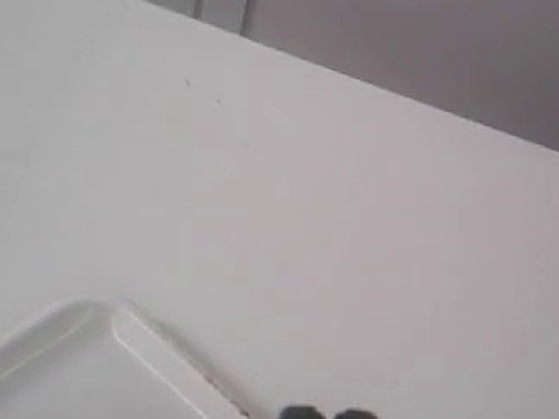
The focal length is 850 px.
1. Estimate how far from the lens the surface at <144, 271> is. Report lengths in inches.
18.9 inches, roughly.
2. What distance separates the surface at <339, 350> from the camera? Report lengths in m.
It's 0.465 meters away.
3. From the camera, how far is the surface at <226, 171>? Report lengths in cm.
Approximately 54.2 centimeters.
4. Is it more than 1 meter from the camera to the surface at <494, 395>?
No.
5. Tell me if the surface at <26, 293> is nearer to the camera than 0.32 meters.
No.
